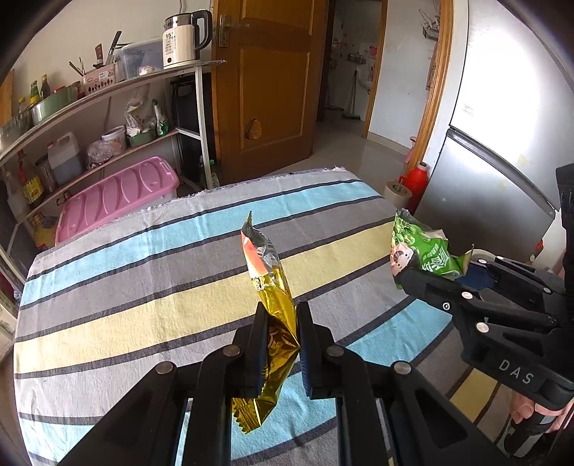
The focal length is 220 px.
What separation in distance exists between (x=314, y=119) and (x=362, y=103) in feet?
7.08

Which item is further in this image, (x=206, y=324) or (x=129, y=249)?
(x=129, y=249)

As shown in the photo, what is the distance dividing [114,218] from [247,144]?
806 millimetres

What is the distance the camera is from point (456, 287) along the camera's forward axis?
93mm

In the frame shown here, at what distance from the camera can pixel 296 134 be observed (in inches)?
52.25

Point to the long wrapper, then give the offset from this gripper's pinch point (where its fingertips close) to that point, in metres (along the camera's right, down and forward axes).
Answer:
(269, 286), offset (-0.008, -0.016, -0.020)

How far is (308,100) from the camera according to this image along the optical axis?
3.924 ft

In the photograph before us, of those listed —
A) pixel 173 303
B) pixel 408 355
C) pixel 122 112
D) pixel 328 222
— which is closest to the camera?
pixel 408 355

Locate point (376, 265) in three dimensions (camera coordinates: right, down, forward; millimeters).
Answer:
(96, 16, 220)

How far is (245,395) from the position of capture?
65 mm

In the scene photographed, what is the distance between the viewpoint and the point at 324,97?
2.35 metres

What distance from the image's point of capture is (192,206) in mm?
267

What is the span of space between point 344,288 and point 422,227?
0.326ft

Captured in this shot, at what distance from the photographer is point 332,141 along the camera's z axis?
194.4 centimetres

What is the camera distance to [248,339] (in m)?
0.09

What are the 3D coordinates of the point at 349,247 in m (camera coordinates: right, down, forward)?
(0.071, -0.003, 0.236)

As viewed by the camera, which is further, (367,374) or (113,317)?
(113,317)

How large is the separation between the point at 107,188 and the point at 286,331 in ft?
3.10
